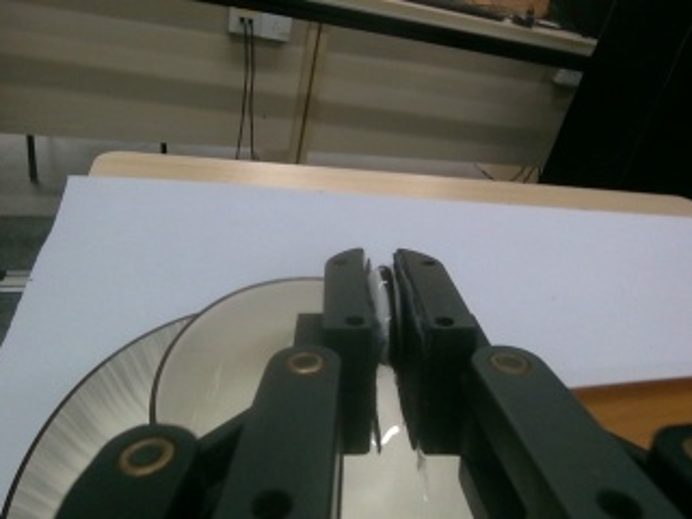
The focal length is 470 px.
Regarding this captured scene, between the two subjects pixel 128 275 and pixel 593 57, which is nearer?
pixel 128 275

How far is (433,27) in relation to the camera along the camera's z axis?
1.089m

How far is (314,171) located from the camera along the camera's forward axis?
0.496 m

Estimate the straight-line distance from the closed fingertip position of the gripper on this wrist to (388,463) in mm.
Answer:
101

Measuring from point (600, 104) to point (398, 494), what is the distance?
1415 mm

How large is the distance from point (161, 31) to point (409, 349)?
4.331 ft

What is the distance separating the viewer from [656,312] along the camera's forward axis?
0.369 meters

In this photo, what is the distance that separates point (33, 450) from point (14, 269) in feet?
4.041

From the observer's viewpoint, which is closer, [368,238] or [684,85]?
[368,238]

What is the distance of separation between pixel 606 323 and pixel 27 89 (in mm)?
1362

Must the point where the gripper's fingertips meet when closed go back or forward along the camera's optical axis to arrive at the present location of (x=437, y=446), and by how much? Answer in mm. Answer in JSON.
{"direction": "back", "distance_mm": 31}

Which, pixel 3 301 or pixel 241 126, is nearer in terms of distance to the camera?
pixel 3 301

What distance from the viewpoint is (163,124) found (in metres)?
1.299

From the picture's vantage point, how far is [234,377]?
170mm

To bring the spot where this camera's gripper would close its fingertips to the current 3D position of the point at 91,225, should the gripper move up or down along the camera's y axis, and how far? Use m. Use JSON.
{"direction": "up", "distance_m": 0.030}

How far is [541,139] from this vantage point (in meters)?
1.770

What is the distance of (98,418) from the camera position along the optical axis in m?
0.171

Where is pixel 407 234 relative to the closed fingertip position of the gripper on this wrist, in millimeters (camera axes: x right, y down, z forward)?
(43, -28, 273)

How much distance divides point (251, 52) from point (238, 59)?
4.0 cm

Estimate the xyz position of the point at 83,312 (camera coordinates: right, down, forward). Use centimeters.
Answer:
(-14.0, 2.8, 24.6)

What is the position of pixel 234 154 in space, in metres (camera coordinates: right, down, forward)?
(-0.339, -0.318, 1.418)

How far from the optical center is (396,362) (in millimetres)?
89

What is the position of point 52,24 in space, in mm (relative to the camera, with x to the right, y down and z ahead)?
(-693, -555, 1086)

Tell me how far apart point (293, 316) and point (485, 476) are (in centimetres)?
12.4

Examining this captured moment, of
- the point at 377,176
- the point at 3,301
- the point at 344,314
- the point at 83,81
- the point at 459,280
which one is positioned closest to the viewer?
the point at 344,314

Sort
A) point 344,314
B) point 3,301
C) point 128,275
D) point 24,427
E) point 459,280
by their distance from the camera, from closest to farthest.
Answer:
1. point 344,314
2. point 24,427
3. point 128,275
4. point 459,280
5. point 3,301

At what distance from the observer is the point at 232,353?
0.562ft
